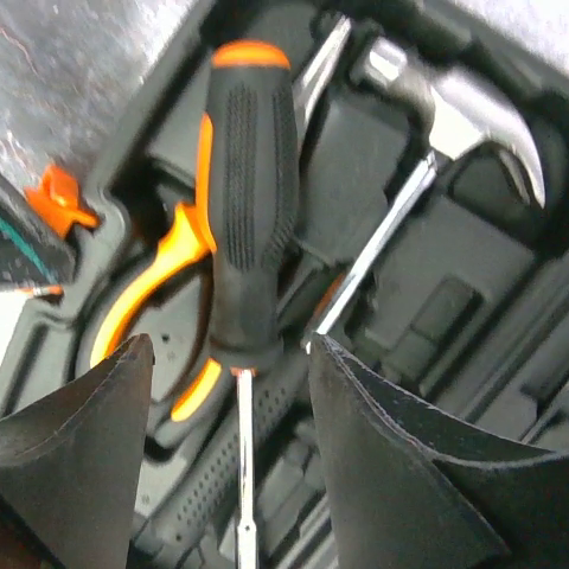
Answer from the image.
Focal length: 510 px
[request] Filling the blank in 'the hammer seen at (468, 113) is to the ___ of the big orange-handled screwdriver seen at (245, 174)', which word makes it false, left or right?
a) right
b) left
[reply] b
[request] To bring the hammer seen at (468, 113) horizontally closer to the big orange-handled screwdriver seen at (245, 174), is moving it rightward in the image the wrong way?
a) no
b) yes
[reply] b
